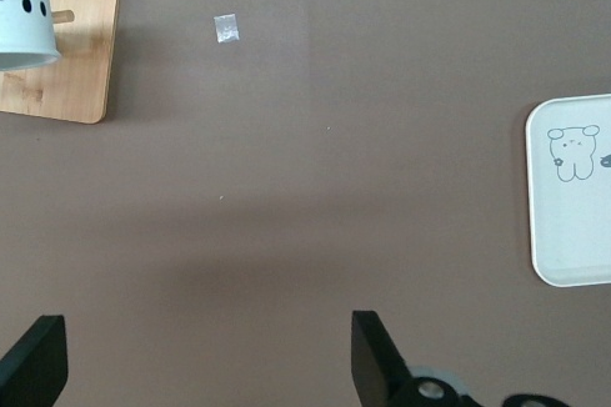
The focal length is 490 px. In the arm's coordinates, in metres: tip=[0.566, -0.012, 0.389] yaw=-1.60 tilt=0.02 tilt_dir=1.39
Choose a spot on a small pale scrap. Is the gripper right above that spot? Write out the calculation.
Small pale scrap: pixel (226, 28)
Spot straight below the gripper: (240, 166)
Error right in the image ≈ -0.012 m
Error up in the image ≈ 0.157 m
Image right, in the arm's axes = (cos(yaw), sin(yaw)) = (cos(-1.60), sin(-1.60)) = (-0.029, -1.000)
Image up, in the arm's axes = (-sin(yaw), cos(yaw)) = (1.000, -0.029)
Move = error right * image right + error up * image up = -0.012 * (-0.029, -1.000) + 0.157 * (1.000, -0.029) = (0.157, 0.007) m
Target = tip + move = (0.566, -0.012) + (0.157, 0.007) = (0.723, -0.005) m
Length of the move = sqrt(0.157^2 + 0.007^2) = 0.157 m
Lined up (within 0.02 m)? 0.157 >= 0.02, so no
